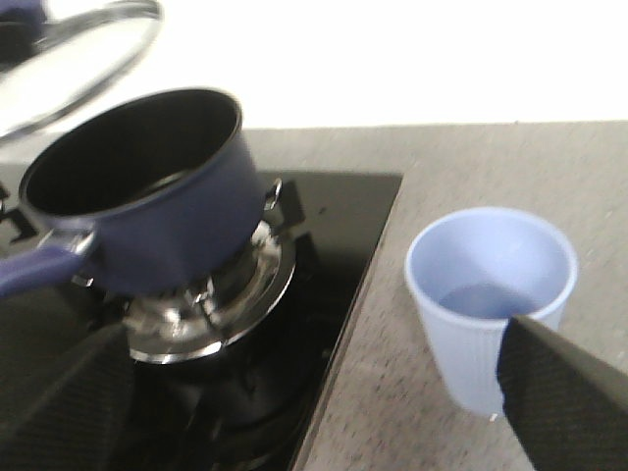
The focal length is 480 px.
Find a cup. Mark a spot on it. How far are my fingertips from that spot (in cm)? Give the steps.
Where the fingertips would meet: pixel (320, 355), depth ≈ 11.7 cm
Cup: pixel (485, 265), depth ≈ 29.6 cm
Forward = object depth - fingertip depth = 29.6 - 11.7 = 17.9 cm
Right of the fingertips ≈ 10.2 cm
Down from the fingertips ≈ -0.7 cm
Distance = √(forward² + right² + down²) = √(17.9² + 10.2² + (-0.7)²) = 20.6 cm
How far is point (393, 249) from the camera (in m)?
0.425
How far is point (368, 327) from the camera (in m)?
0.368
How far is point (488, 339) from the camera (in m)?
0.231
